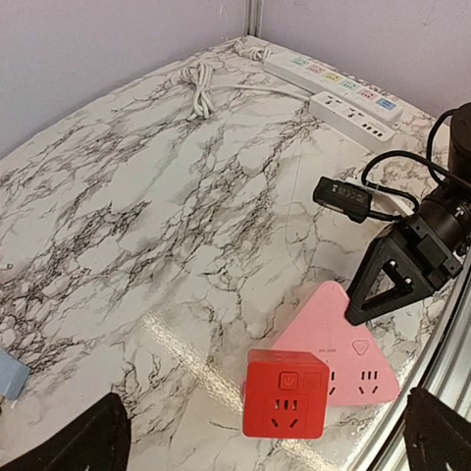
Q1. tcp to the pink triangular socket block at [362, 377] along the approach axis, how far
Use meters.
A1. 0.139m

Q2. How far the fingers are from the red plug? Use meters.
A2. 0.135m

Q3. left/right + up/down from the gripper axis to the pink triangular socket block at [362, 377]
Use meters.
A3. 0.090m right, then 0.141m down

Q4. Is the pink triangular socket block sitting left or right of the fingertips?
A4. right

